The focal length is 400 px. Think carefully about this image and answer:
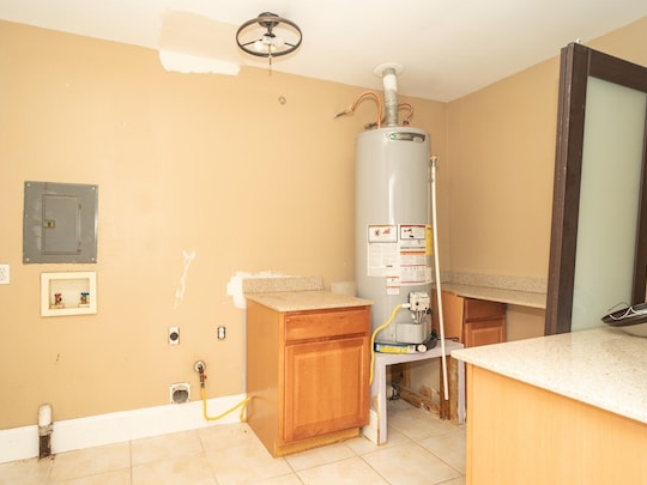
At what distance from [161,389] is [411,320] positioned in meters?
1.60

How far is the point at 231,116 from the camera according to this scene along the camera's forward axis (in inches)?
103

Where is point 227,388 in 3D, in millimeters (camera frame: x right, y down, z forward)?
(-634, 958, 2568)

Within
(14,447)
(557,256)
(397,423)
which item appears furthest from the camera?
(397,423)

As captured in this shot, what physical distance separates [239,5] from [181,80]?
67 centimetres

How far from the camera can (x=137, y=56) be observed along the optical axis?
2.37 m

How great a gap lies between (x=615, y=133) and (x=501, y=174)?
4.49 feet

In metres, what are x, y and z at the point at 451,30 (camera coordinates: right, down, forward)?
(0.74, -1.23, 2.34)

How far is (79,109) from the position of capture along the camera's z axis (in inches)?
87.9

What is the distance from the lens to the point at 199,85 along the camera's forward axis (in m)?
2.52

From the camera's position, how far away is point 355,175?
2.82 meters

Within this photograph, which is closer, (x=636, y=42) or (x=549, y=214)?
(x=636, y=42)

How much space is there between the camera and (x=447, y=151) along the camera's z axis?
11.4 ft

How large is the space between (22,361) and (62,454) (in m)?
0.56

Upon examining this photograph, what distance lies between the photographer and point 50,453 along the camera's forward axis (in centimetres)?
210

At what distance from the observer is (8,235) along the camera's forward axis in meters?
2.07

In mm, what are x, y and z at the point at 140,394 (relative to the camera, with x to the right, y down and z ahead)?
(-1104, 919, 2341)

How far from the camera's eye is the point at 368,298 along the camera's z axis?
2.53 m

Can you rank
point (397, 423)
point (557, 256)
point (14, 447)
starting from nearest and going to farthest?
point (557, 256) < point (14, 447) < point (397, 423)

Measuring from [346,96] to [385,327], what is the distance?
1.74 meters

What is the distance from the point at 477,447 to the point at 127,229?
210 centimetres

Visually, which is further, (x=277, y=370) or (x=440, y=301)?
(x=440, y=301)
